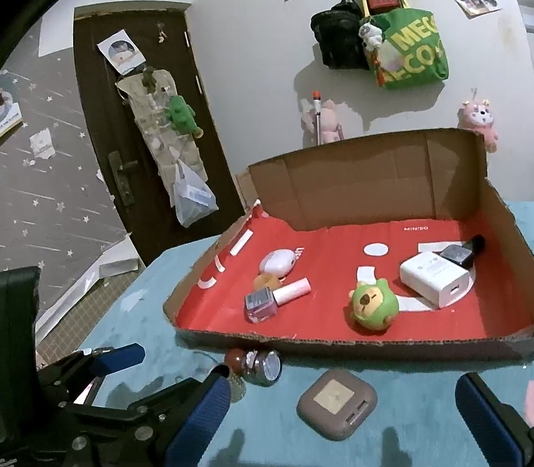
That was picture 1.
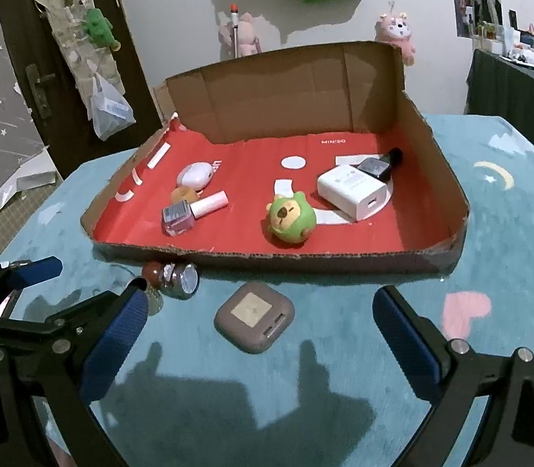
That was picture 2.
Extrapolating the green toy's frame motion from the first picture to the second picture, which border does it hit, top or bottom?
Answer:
top
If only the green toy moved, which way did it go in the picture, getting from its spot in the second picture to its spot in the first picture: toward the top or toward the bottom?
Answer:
toward the bottom
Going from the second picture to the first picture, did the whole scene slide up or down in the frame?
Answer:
down
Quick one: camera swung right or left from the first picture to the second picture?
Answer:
right
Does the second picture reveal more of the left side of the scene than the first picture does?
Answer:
no
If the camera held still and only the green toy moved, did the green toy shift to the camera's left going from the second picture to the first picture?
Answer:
no
